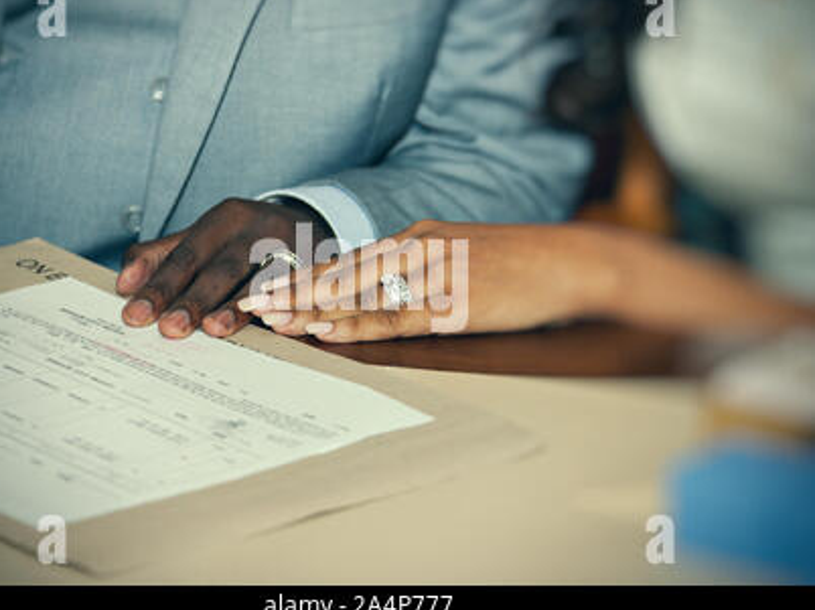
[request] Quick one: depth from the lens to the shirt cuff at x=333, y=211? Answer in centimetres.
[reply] 81.4 cm
